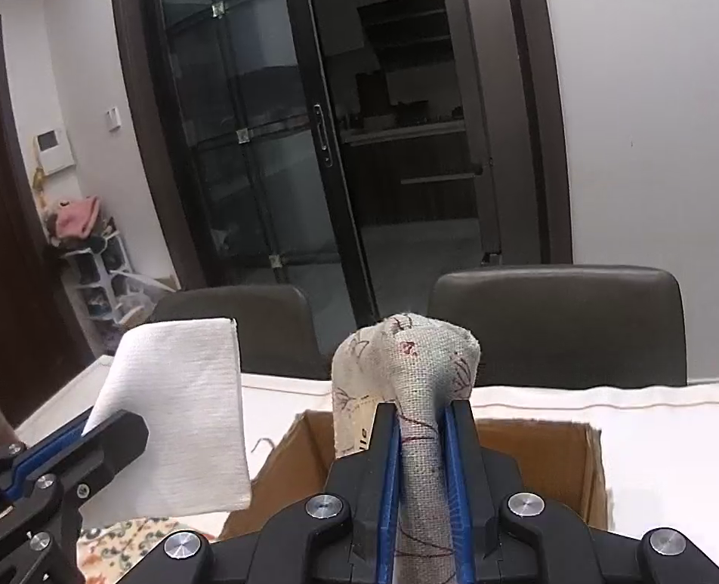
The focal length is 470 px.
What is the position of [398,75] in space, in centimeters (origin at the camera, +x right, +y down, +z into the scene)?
(27.1, -172.4, 342.7)

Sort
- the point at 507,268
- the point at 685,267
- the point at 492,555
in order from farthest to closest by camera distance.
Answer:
1. the point at 685,267
2. the point at 507,268
3. the point at 492,555

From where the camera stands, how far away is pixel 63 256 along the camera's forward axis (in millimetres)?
1832

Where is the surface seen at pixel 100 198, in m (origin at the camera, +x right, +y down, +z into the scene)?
(-1.230, -0.433, 1.922)

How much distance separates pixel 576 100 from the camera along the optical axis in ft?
3.491

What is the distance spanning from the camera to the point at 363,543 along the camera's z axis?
0.229ft

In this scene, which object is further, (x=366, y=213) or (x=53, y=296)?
(x=366, y=213)

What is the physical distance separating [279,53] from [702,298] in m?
1.597

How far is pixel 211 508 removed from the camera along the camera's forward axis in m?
0.166

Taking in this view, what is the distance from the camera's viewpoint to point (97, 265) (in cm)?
182.1

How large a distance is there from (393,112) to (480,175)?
7.334 feet

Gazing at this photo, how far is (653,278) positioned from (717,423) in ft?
0.717

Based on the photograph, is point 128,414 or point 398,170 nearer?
point 128,414

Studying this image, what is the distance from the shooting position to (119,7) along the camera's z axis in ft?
4.719

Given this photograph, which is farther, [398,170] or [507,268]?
[398,170]

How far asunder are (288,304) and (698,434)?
608mm

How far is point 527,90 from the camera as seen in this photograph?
1.202 metres

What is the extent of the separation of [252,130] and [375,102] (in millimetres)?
2231

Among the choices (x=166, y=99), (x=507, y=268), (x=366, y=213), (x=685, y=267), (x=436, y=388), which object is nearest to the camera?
(x=436, y=388)

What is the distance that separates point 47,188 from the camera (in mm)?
1808

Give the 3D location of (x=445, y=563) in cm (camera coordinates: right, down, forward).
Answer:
(1.9, 6.5, 9.7)

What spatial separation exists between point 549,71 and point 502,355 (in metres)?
0.857

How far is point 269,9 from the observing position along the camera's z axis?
53.91 inches
